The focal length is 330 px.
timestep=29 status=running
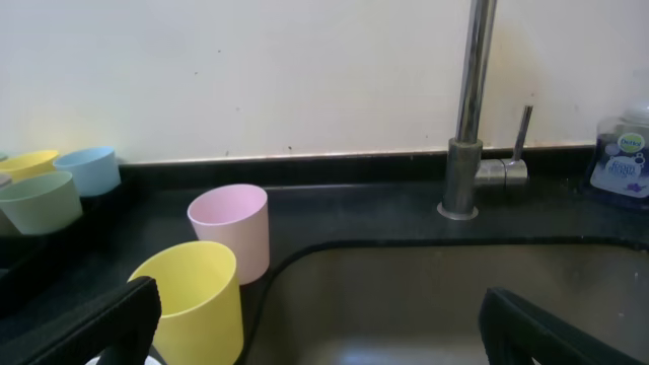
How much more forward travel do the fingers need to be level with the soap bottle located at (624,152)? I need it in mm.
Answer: about 284 mm
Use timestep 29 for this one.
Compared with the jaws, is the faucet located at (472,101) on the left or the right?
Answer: right
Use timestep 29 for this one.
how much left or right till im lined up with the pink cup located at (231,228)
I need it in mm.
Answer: left by 81 mm
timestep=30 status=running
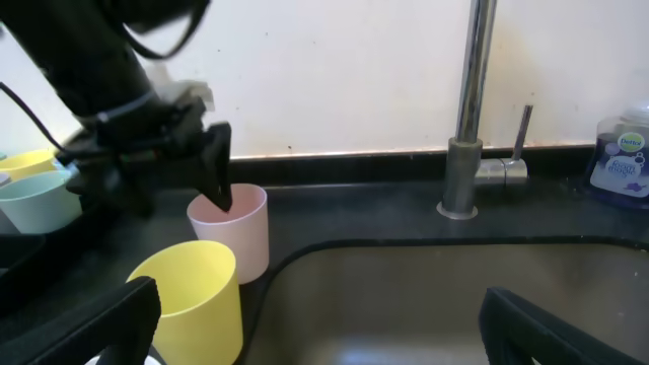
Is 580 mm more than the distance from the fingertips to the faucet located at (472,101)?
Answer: yes
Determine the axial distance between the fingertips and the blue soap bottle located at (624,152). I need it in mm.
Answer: about 284 mm
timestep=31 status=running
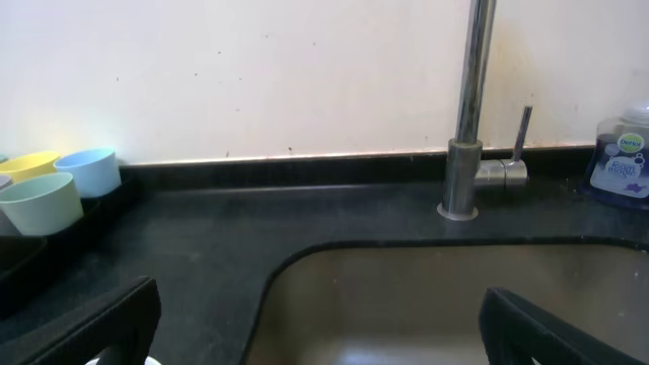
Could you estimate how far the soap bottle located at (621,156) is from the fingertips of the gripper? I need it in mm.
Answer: about 449 mm
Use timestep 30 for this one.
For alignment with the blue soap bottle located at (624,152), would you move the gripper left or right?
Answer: right
